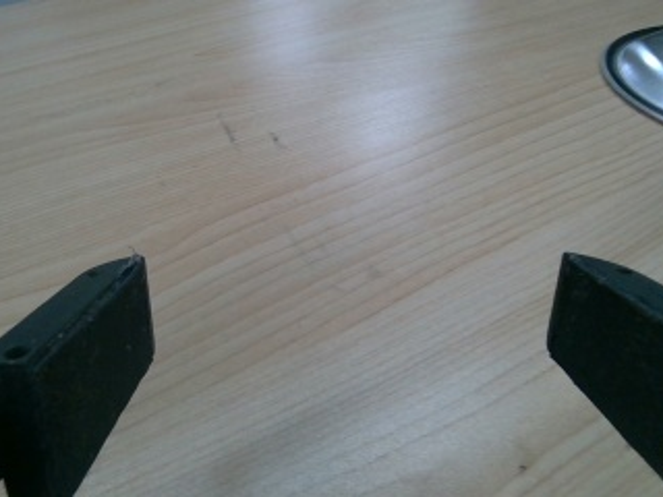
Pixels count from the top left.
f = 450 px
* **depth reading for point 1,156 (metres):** 0.230
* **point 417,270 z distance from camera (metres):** 0.180
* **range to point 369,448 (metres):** 0.136
